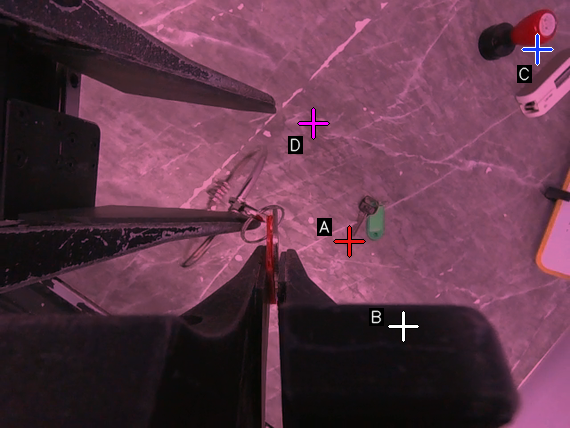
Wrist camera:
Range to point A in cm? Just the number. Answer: 43.6
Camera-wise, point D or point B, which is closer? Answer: point B
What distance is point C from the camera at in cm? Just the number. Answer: 46.9
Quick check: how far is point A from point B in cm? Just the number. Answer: 40.2
